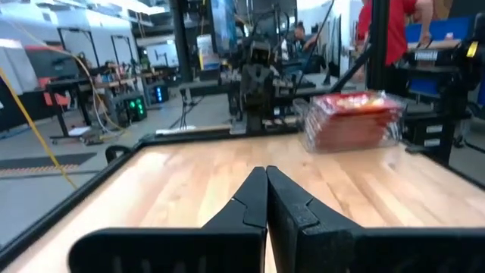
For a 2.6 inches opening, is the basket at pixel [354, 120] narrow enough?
Nope.

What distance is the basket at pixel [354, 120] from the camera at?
56.1 centimeters.

